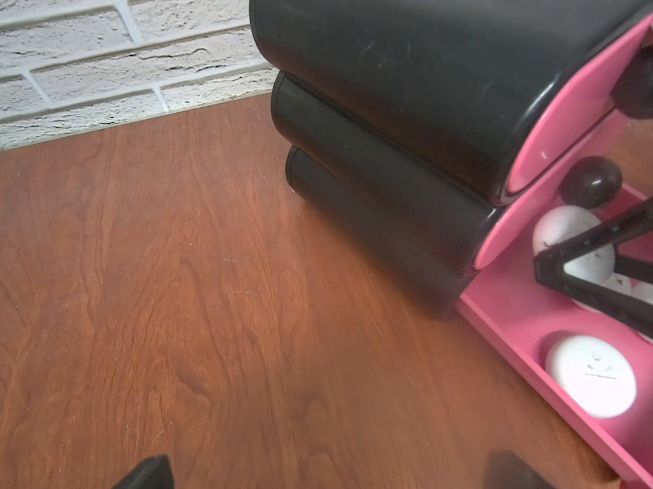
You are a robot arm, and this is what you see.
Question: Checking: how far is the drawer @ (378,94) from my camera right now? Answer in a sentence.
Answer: Looking through the camera, the drawer @ (378,94) is about 6.8 inches away.

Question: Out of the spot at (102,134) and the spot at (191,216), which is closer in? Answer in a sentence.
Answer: Between the spot at (102,134) and the spot at (191,216), the one closer to the camera is the spot at (191,216).

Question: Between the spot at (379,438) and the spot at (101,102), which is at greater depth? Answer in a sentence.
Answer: Of the spot at (379,438) and the spot at (101,102), the camera is farther from the spot at (101,102).

